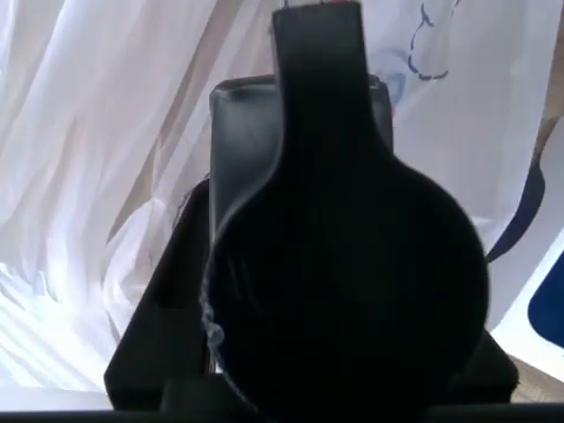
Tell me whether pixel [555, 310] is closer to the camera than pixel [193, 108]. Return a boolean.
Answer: True
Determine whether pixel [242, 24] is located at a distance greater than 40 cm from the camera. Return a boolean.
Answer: False
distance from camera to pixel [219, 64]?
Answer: 22.0 cm
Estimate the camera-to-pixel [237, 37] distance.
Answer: 21.9 cm
